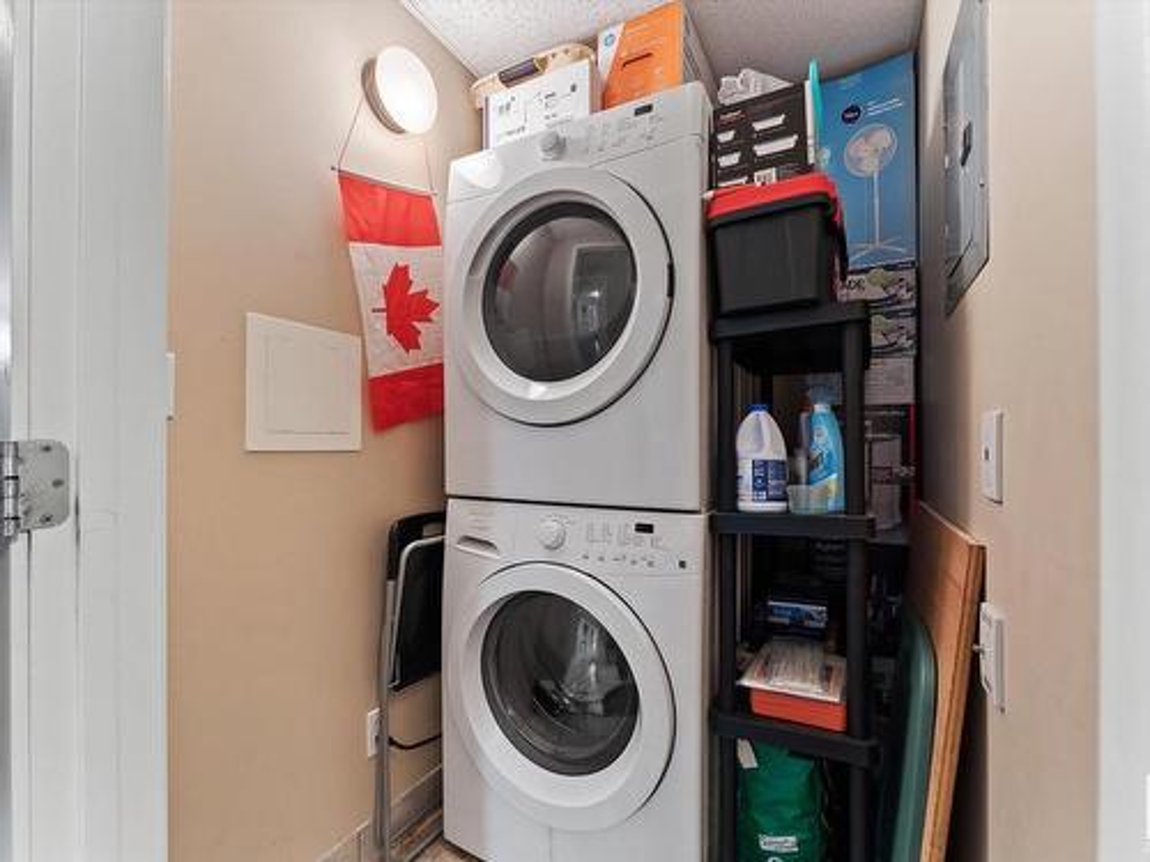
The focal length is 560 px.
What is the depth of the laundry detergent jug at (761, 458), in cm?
112.1
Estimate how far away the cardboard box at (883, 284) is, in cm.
166.9
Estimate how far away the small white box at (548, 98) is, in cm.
150.1
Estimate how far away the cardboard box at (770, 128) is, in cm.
116.3
